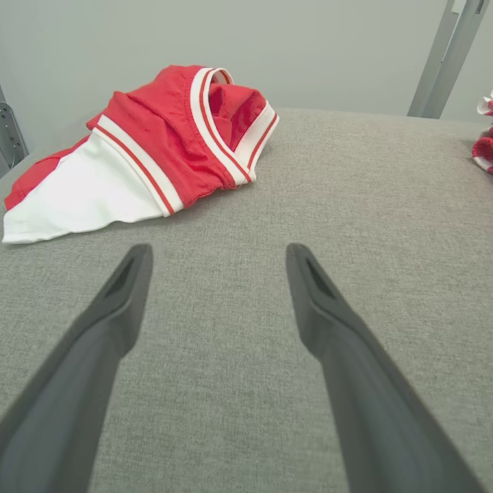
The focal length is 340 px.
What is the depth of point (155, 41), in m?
0.70
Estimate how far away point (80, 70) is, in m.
0.76
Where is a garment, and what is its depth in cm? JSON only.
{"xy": [170, 148], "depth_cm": 26.7}
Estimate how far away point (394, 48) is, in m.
0.66
